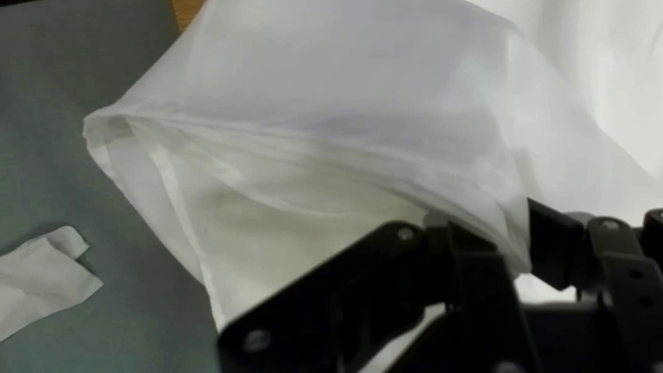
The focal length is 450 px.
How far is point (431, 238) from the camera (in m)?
0.126
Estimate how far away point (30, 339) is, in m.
0.683
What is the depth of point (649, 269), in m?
0.095
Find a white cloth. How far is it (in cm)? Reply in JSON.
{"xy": [44, 281], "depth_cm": 66.1}
